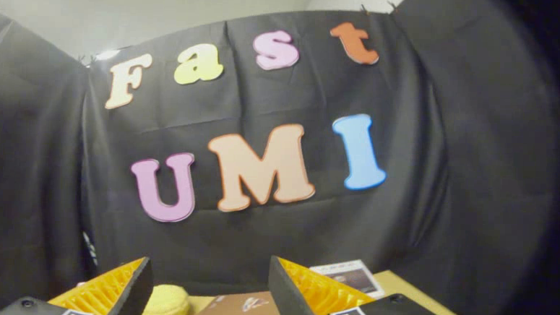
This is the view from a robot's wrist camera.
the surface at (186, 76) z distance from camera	98.5 cm
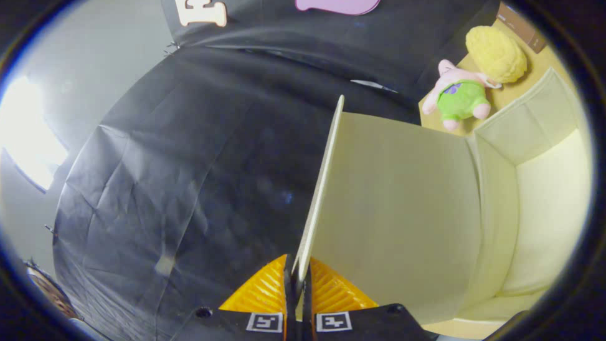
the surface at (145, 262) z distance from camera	42.2 cm
